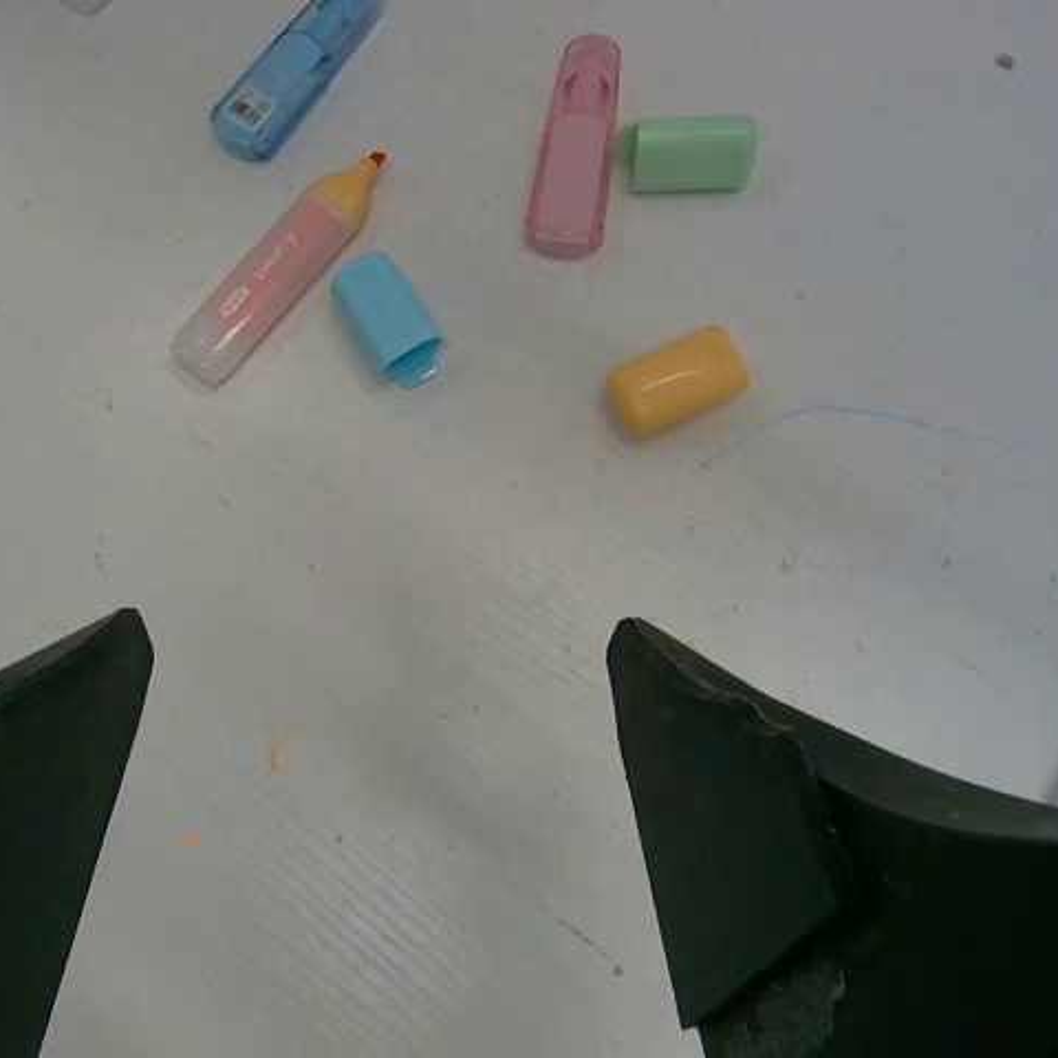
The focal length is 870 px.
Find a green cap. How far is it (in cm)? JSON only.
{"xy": [668, 153], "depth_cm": 28.5}
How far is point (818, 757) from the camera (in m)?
0.087
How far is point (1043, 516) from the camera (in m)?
0.262
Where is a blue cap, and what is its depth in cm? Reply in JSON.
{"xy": [395, 329], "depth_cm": 28.3}
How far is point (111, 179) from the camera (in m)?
0.330
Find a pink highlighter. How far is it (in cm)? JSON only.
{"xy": [567, 219], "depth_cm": 29.0}
